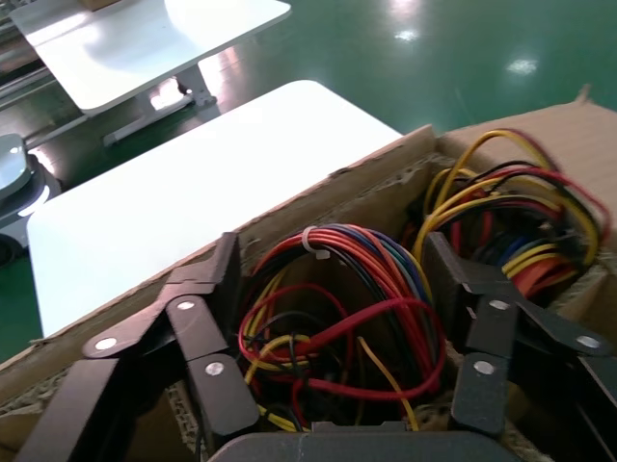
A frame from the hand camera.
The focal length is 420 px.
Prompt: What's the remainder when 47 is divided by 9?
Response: It's 2

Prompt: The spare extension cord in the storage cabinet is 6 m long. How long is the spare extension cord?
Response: The spare extension cord is 6 m long.

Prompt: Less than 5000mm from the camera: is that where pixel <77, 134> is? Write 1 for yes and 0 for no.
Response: 1

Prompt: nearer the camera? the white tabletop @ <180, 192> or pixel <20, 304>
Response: the white tabletop @ <180, 192>

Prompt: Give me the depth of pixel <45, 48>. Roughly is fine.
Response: 1258mm

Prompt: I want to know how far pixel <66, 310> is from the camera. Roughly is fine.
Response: 558mm

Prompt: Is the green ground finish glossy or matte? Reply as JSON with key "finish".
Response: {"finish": "glossy"}

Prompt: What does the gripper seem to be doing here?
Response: It seems to be reaching into a cardboard box to pick up a coiled bundle of colored wires.

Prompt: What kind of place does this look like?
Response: Factory or workshop area

